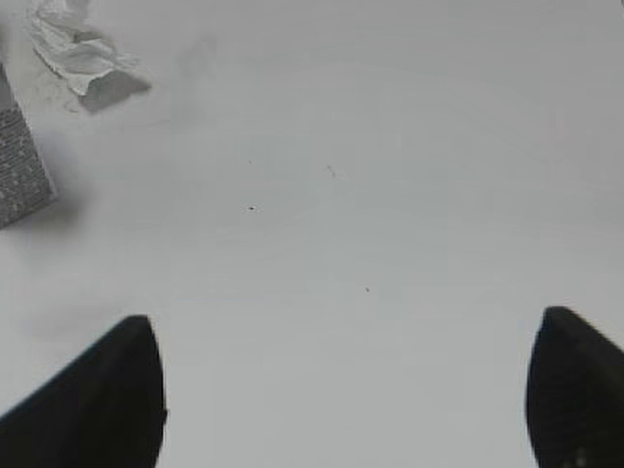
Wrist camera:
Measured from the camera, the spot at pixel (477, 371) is 13.1 in away.
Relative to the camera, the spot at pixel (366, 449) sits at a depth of 12.5 in.
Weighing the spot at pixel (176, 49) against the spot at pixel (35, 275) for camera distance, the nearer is the spot at pixel (35, 275).
